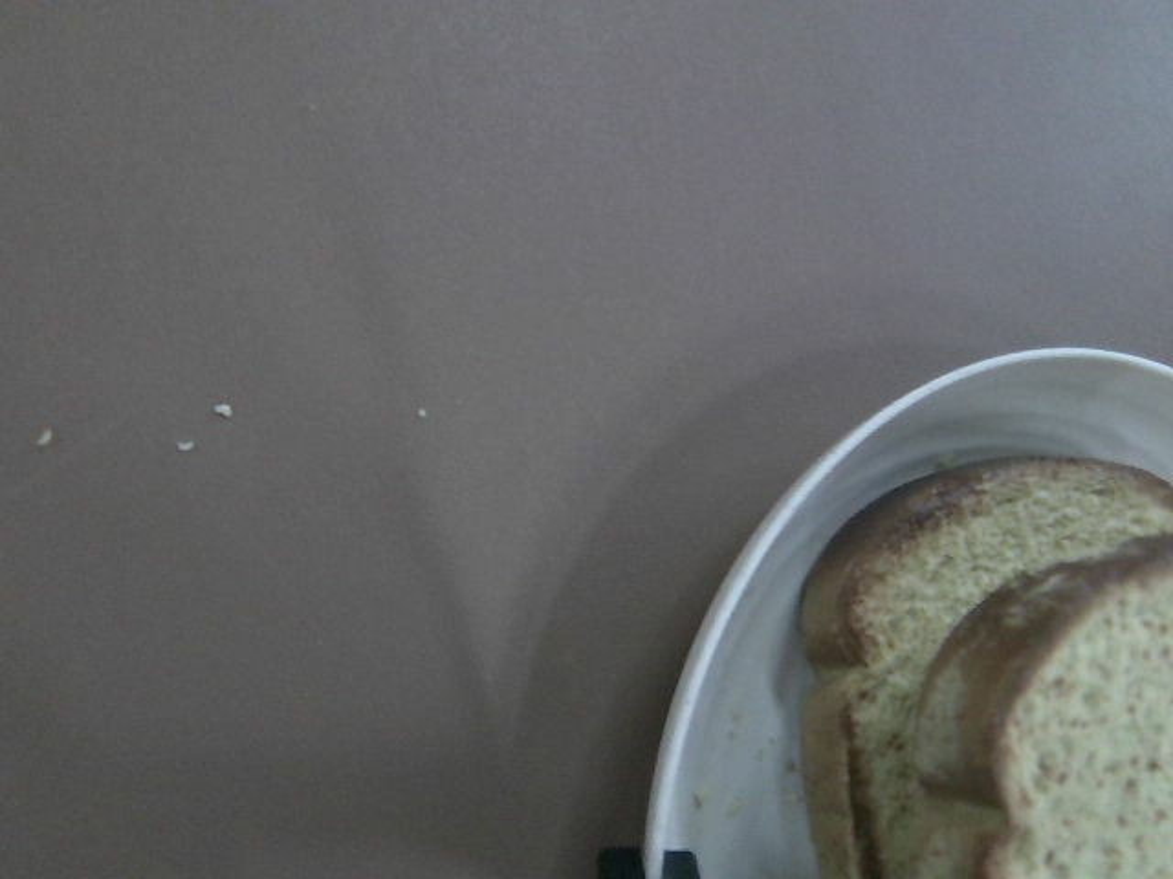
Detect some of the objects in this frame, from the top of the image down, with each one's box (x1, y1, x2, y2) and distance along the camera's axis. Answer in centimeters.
- bread slice: [801, 458, 1173, 879], 16.1 cm
- bread slice: [915, 535, 1173, 879], 13.3 cm

